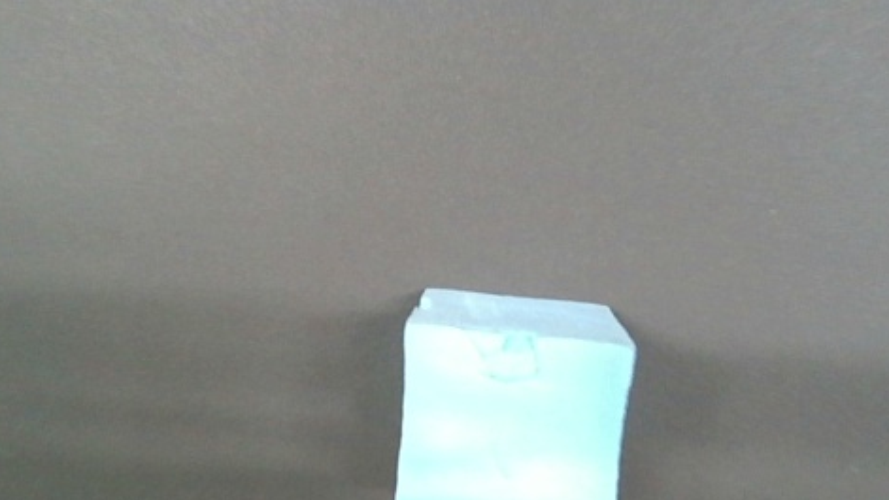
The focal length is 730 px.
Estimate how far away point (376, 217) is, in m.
0.238
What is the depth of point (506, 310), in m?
0.222
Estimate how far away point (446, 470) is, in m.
0.201
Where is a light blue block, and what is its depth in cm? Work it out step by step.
Location: (516, 382)
Edge pixels: (404, 404), (621, 429)
Apparent size = √((621 − 404)² + (429 − 404)²) = 218 px
Real size ≈ 5.9 cm
Depth = focal length × real size ÷ apparent size = 730 × 5.9 ÷ 218 = 19.8 cm
